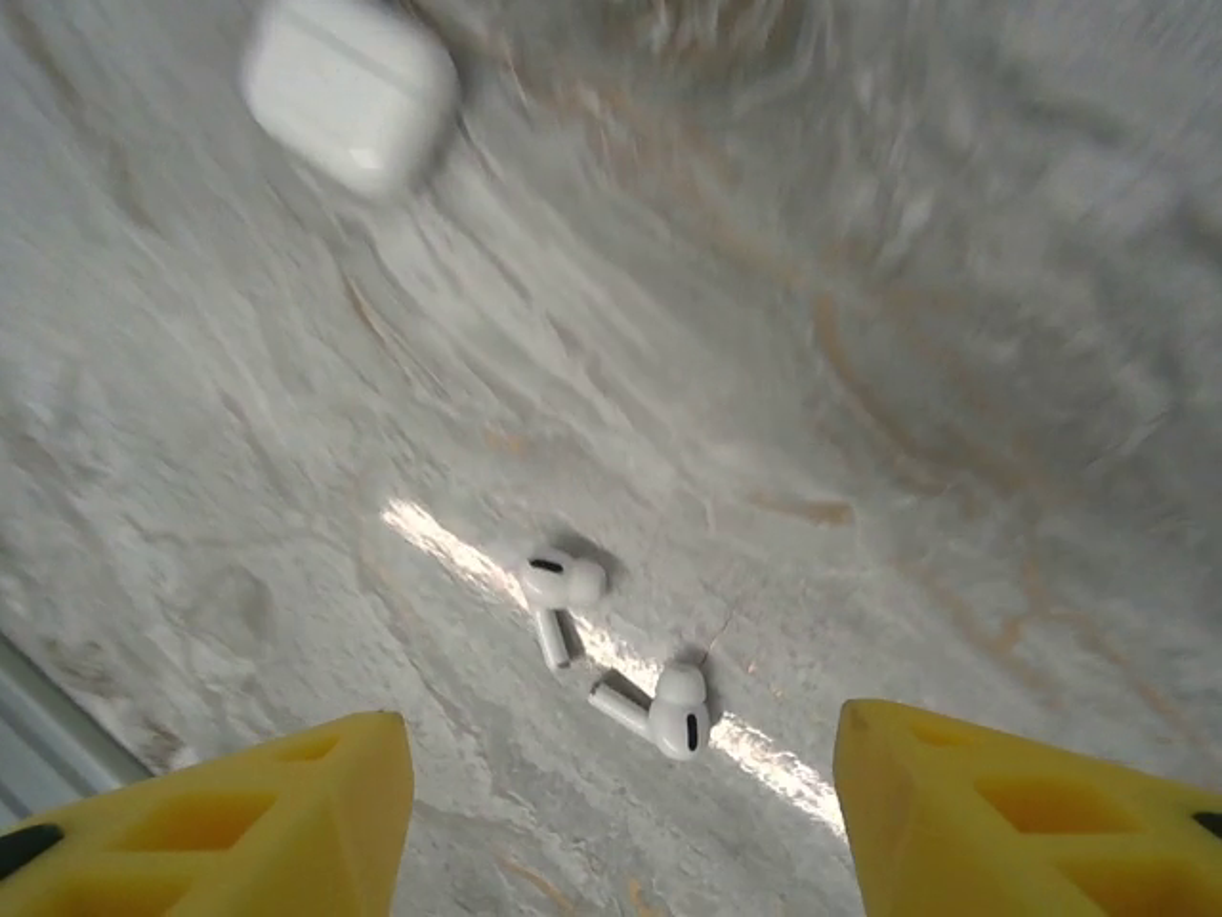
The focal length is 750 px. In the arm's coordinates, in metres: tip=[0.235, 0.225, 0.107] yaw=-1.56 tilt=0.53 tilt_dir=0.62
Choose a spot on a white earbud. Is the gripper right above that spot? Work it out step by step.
White earbud: at (558, 581)
Going straight down, the gripper lands at: (744, 589)
Error right in the picture ≈ -0.046 m
Error up in the picture ≈ 0.001 m
Picture right, in the arm's axes = (cos(yaw), sin(yaw)) = (cos(-1.56), sin(-1.56)) = (0.011, -1.000)
Picture up, in the arm's axes = (-sin(yaw), cos(yaw)) = (1.000, 0.011)
Move = error right × picture right + error up × picture up = -0.046 × (0.011, -1.000) + 0.001 × (1.000, 0.011) = (0.000, 0.046) m
New position = tip + move = (0.235, 0.225) + (0.000, 0.046) = (0.235, 0.271) m
Distance to move = √(0.000² + 0.046²) = 0.046 m
Lined up (within 0.02 m)? 0.046 ≥ 0.02, so no
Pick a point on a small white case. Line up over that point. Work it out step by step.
Small white case: at (350, 85)
Going straight down, the gripper lands at: (744, 589)
Error right in the picture ≈ -0.100 m
Error up in the picture ≈ 0.131 m
Picture right, in the arm's axes = (cos(yaw), sin(yaw)) = (cos(-1.56), sin(-1.56)) = (0.011, -1.000)
Picture up, in the arm's axes = (-sin(yaw), cos(yaw)) = (1.000, 0.011)
Move = error right × picture right + error up × picture up = -0.100 × (0.011, -1.000) + 0.131 × (1.000, 0.011) = (0.130, 0.101) m
New position = tip + move = (0.235, 0.225) + (0.130, 0.101) = (0.365, 0.326) m
Distance to move = √(0.130² + 0.101²) = 0.165 m
Lined up already (within 0.02 m)? 0.165 ≥ 0.02, so no
